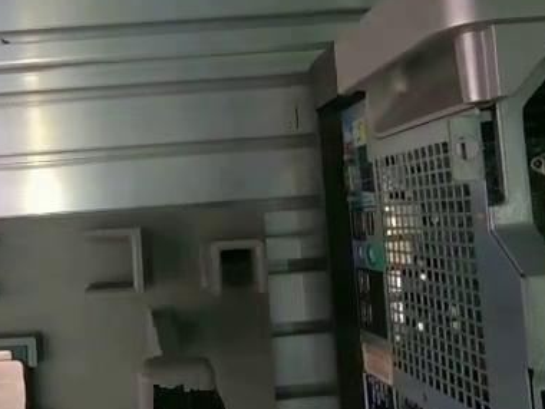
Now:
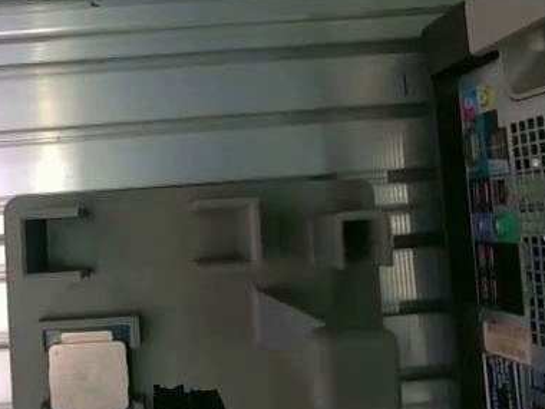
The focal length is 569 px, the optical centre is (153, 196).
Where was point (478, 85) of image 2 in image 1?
[354, 120]
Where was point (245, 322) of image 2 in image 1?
[141, 342]
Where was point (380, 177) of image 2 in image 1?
[273, 204]
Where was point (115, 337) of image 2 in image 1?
[13, 357]
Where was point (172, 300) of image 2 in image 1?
[72, 321]
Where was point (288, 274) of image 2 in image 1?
[183, 297]
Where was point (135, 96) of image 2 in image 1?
[40, 129]
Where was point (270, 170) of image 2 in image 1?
[167, 198]
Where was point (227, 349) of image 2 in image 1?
[124, 367]
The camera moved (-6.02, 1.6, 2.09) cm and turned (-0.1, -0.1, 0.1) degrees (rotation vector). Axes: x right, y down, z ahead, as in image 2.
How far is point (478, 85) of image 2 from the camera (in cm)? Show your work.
Match in image 1: (354, 120)
Lens distortion: small
Corrected for the turn = (354, 120) rotated by (0.1, 0.1, -0.1) degrees = (355, 119)
Parallax in x = 355 - 478 = -123 px
Pixels from centre = 355 - 153 = 202 px
Depth = (focal length · move right - pixels from centre · move ahead) / parallax = (569 · (-6.02) - 202 · 2.09) / (-123) = (-3425.38 - 422.18) / (-123) = -3847.56 / (-123) = 31.3 cm
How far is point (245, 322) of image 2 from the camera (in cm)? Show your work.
Match in image 1: (141, 342)
Lens distortion: small
Corrected for the turn = (141, 342) rotated by (0.1, 0.1, -0.1) degrees = (142, 341)
Parallax in x = 142 - 245 = -103 px
Pixels from centre = 142 - 153 = -11 px
Depth = (focal length · move right - pixels from centre · move ahead) / parallax = (569 · (-6.02) - (-11) · 2.09) / (-103) = (-3425.38 - (-22.99)) / (-103) = -3402.39 / (-103) = 33.0 cm
